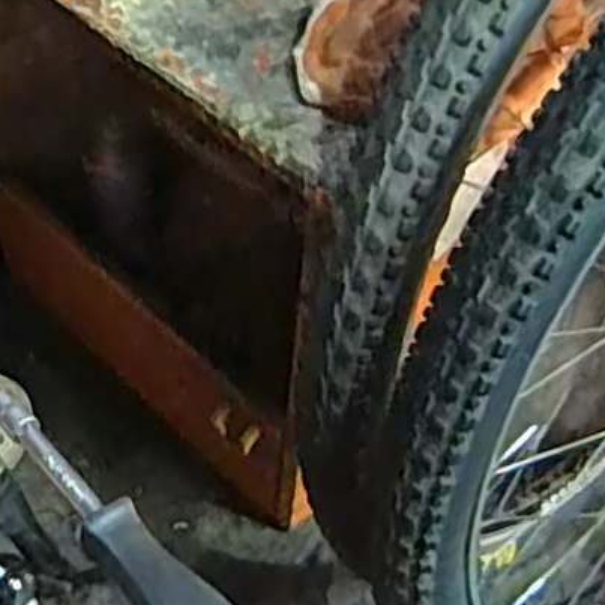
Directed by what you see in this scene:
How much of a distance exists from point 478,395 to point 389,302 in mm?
66

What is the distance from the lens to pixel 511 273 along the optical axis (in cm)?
42.2

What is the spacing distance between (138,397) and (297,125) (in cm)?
42.2

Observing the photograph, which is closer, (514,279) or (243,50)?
(514,279)

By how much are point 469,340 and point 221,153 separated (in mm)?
532

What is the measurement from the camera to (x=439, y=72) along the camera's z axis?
0.448 meters

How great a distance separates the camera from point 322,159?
0.516m

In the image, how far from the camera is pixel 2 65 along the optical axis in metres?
0.841

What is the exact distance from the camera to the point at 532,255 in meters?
0.418

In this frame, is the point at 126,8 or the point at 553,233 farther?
the point at 126,8

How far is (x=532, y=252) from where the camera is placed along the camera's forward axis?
16.44 inches

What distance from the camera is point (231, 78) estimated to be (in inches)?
21.47

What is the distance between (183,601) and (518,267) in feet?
0.692

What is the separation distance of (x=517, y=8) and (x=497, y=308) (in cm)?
13.5

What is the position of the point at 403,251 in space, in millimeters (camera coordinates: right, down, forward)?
(48, -24, 467)

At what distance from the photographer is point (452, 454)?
45.6cm

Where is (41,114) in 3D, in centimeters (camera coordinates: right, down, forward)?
(-24.1, -17.3, 88.2)

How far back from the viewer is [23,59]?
843 millimetres

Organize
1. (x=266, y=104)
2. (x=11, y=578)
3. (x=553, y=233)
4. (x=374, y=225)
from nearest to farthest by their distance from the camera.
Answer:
(x=553, y=233), (x=374, y=225), (x=266, y=104), (x=11, y=578)

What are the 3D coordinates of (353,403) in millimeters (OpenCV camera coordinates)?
(26, 53, 507)

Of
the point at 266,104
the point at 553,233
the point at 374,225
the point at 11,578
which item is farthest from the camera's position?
the point at 11,578

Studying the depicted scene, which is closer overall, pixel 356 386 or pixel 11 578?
pixel 356 386

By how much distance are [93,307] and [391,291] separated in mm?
449
